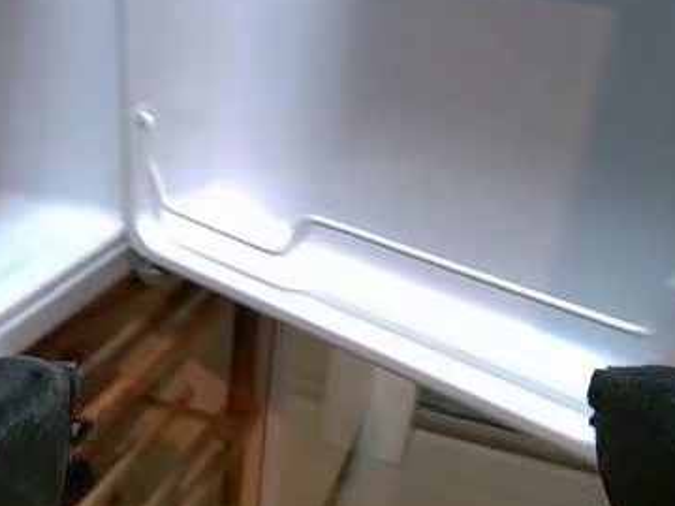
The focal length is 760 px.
Is the spot at column 583, row 125 nearer than 20 centimeters to the camera or not? -> No
Estimate how far from the lens the spot at column 194, row 395 is. Report lengths in centimeters. Round it. Number only. -> 64
Check if the spot at column 397, row 420 is closer to camera than the spot at column 222, row 459. -> No
Depth ordering question: the spot at column 388, row 132 in front of the spot at column 61, row 371 relative to the camera? -> No
What's the camera depth reading for the spot at column 279, row 63 (centimeters)? Round it. Number only. -> 44
Determine the distance from the spot at column 583, row 125 to the spot at column 222, row 459. Report lengths in centimeters. Round it. Number only. -> 50
Measure the straight-line distance from the spot at column 397, row 420 to the spot at column 194, row 395. Report lengths in centimeters. Round it. Number only. -> 63
